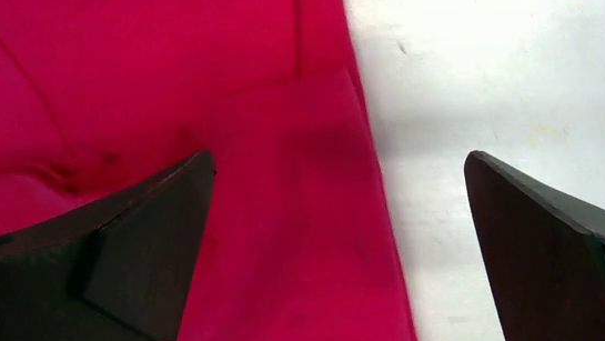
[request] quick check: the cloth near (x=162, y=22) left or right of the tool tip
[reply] It's left for the cloth near (x=162, y=22).
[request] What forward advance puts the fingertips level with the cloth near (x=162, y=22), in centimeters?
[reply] The cloth near (x=162, y=22) is 8 cm ahead.
